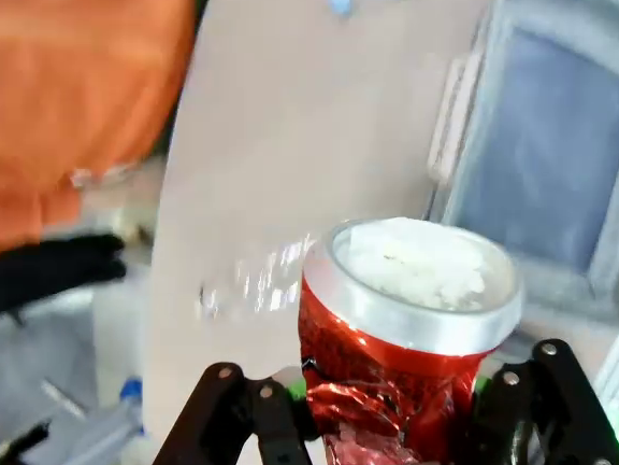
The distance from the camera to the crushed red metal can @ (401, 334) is 0.093 m.
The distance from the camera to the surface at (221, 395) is 0.104 m.
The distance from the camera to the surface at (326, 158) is 0.413 m.
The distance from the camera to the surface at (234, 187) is 0.450 m.
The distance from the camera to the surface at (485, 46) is 0.262 m.
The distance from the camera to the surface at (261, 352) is 0.482 m.
